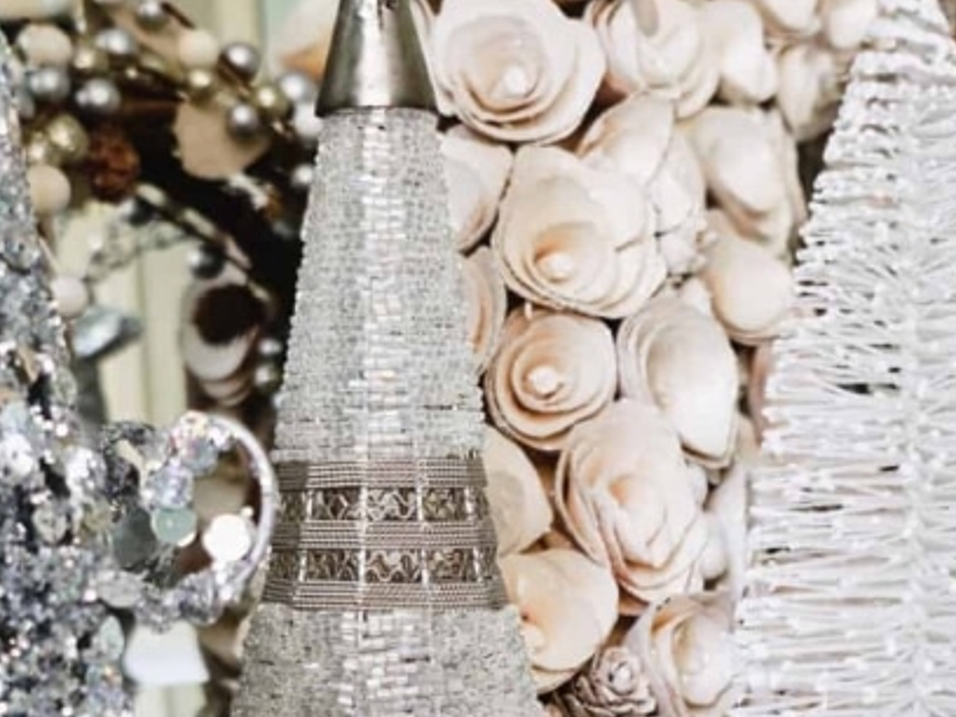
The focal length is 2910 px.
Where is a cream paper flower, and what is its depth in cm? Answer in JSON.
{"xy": [633, 502], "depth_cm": 86.0}
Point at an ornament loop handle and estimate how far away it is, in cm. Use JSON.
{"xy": [176, 521], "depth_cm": 62.9}
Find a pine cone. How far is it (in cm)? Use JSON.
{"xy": [608, 692], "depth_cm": 85.8}
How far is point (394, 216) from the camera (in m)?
0.704
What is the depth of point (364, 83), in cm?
70.5
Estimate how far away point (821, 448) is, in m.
0.836
